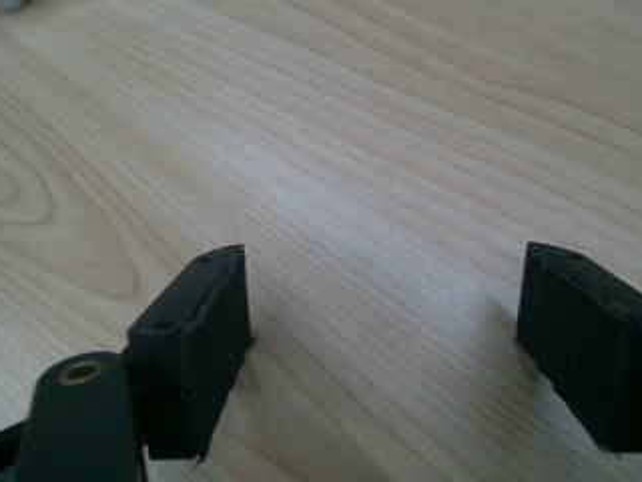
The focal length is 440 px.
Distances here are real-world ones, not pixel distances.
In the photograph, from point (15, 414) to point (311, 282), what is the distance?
7.2cm

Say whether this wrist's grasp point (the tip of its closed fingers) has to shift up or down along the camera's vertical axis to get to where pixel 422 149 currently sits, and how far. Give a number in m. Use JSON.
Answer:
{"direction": "up", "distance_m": 0.035}

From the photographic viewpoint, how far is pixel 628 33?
6.11 inches

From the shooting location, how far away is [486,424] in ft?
0.307

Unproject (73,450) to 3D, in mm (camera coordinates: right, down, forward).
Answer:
(-27, 23, 49)

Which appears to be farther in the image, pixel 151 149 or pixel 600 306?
pixel 151 149

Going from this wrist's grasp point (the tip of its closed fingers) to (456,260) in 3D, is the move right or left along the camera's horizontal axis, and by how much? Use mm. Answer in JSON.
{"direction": "right", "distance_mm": 20}

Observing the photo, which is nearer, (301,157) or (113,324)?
(113,324)

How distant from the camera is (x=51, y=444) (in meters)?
0.049

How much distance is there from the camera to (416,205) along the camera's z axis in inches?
4.82

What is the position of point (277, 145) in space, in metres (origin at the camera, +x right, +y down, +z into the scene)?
(-0.013, -0.029, 0.136)

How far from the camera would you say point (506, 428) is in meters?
0.093

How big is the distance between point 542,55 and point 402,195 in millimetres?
82

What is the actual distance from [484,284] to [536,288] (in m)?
0.030

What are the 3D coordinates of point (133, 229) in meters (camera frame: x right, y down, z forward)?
(-0.051, -0.003, 0.123)

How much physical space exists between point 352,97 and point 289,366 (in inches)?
3.53

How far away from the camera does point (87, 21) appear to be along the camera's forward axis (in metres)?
0.171

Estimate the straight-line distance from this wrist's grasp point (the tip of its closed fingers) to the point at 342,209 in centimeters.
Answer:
2.2

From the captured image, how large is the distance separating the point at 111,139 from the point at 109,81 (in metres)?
0.028

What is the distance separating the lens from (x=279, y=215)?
4.85 inches

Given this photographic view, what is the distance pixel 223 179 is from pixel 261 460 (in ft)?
0.250

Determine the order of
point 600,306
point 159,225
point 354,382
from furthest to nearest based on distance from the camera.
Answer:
point 159,225 > point 354,382 > point 600,306

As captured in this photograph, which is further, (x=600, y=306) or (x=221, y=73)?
(x=221, y=73)

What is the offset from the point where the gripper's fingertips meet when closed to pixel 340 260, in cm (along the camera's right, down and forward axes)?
(-1.1, -0.1, 0.4)

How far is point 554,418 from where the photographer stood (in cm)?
9.3

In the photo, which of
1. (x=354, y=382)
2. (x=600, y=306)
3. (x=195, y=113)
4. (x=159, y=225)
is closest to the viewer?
(x=600, y=306)

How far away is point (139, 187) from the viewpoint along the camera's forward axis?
0.130 m
